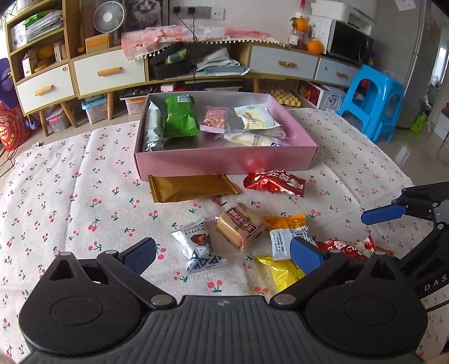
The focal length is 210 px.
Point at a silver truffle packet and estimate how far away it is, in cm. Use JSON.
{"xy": [200, 246], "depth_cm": 18.7}
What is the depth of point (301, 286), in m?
0.066
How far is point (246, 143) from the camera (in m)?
0.313
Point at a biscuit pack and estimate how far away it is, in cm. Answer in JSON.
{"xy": [238, 226], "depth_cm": 20.2}
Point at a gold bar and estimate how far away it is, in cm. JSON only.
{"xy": [190, 186], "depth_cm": 23.2}
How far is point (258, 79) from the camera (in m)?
1.091
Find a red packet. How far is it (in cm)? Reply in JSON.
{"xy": [276, 182], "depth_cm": 24.4}
